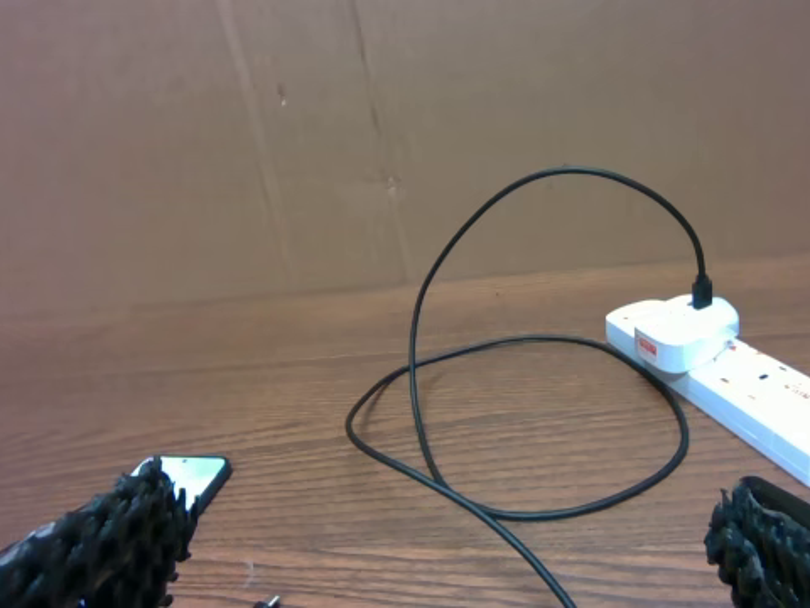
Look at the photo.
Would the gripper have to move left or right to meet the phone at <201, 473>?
left
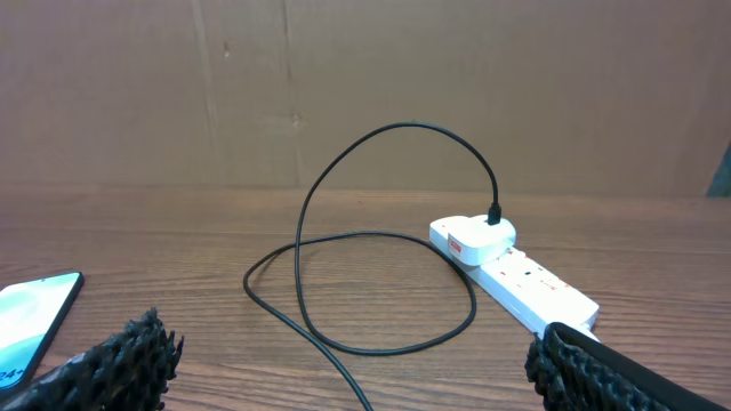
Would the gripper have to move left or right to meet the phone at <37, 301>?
left
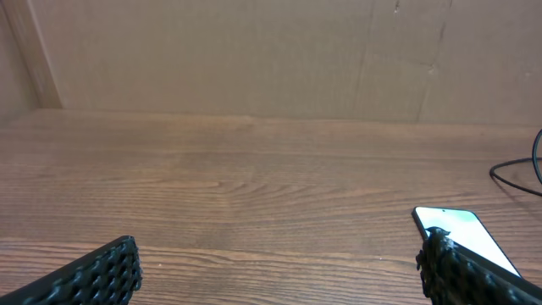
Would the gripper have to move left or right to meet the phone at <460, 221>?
right
